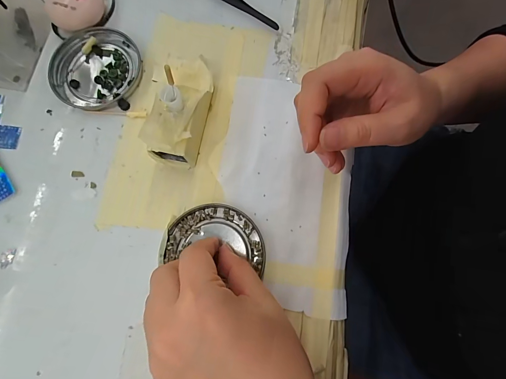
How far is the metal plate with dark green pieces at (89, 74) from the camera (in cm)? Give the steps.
Endpoints: (48, 69), (142, 69)
Actual span ≈ 8.5 cm
Span in pixels = 142 - 48 = 94 px
Focal length ≈ 300 px
Distance = focal length · actual span / span in pixels = 300 · 8.5 / 94 = 27.1 cm
